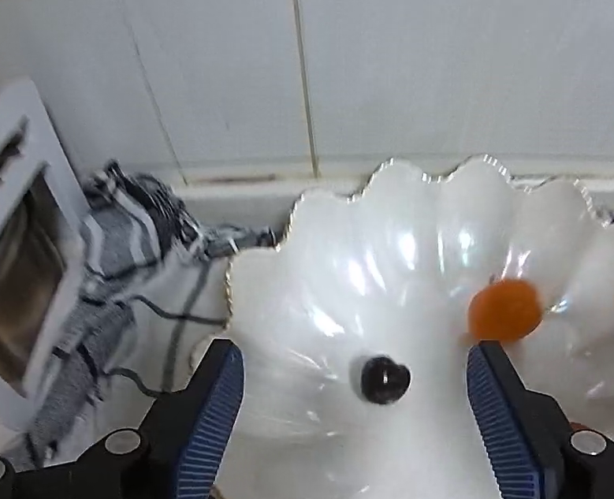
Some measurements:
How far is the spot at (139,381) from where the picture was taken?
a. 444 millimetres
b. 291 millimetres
b
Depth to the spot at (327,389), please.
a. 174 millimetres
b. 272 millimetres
b
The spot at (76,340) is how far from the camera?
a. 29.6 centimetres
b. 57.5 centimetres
a
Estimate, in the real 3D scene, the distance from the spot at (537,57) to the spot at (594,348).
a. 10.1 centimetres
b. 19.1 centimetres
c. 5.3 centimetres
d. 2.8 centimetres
b
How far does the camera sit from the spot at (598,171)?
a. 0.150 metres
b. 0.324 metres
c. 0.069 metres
b
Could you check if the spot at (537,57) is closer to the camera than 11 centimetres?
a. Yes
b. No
b
